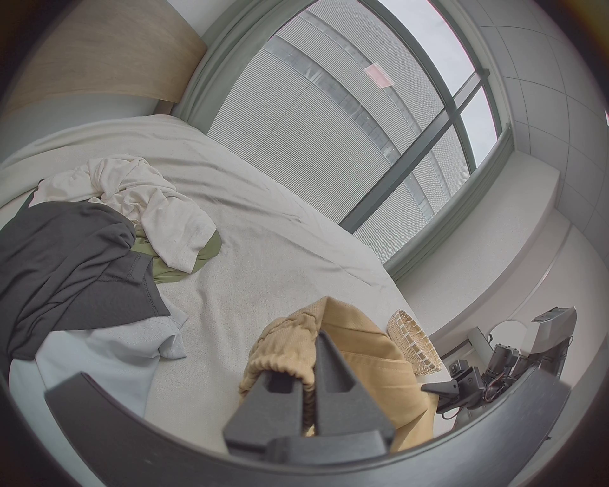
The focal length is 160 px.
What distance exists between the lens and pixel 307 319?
7.1 cm

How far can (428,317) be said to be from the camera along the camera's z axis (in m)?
1.425

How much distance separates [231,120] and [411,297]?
239.5cm

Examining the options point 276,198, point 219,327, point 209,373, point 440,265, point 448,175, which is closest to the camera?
point 209,373

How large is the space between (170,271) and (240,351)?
15.7 cm

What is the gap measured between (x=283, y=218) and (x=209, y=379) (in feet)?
1.818

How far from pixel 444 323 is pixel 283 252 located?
6.307 ft

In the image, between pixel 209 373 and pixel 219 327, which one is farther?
pixel 219 327

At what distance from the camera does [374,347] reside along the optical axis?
0.316 feet

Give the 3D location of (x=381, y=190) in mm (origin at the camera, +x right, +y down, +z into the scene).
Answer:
(672, -462, 1305)

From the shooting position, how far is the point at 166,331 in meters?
0.129

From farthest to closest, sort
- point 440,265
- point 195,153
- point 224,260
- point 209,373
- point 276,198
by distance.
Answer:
point 440,265 → point 276,198 → point 195,153 → point 224,260 → point 209,373

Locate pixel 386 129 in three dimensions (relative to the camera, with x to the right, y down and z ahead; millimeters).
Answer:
(669, -925, 1077)

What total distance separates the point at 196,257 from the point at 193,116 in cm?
102.4

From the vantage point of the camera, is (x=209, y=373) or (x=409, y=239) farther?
(x=409, y=239)

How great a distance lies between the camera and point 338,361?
0.057 metres

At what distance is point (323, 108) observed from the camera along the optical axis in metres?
0.934

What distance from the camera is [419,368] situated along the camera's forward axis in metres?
0.355

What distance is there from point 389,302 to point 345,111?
128.3 cm

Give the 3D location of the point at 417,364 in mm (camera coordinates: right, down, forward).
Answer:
(340, 361, 357)

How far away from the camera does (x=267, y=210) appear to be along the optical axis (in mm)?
581

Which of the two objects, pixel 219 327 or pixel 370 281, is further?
pixel 370 281

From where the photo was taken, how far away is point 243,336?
0.714 feet
